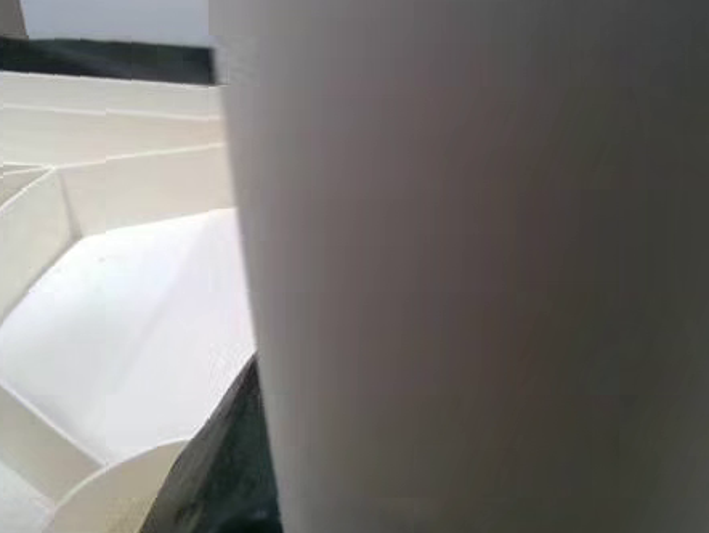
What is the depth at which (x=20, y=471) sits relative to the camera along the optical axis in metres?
0.168

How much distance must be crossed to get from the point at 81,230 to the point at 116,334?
0.078m

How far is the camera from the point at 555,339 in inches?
1.79

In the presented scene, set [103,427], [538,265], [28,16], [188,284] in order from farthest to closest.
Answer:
[28,16] → [188,284] → [103,427] → [538,265]

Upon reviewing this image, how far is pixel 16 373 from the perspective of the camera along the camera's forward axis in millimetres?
204

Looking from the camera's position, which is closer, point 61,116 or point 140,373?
point 140,373

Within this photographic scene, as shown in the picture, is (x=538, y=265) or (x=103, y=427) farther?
(x=103, y=427)

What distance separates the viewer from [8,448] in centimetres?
17.4

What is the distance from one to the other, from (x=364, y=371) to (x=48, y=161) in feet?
1.005

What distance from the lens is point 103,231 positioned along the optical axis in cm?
28.7

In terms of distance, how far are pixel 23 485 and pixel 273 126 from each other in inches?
5.94

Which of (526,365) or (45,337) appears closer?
(526,365)

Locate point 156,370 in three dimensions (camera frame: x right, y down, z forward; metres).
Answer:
(-0.060, 0.032, 0.206)

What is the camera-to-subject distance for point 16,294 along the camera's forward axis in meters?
0.240

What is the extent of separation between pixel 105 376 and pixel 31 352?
1.16 inches

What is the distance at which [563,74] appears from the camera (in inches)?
1.52

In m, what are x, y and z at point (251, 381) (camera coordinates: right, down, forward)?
(-0.011, 0.012, 0.070)

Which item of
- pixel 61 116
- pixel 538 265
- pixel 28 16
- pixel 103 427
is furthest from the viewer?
pixel 28 16

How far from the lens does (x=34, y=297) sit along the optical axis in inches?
9.44

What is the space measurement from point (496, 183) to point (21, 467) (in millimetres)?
166

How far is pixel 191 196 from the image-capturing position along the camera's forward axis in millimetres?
300

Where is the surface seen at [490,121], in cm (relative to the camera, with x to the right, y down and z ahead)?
(0.9, -0.9, 4.1)
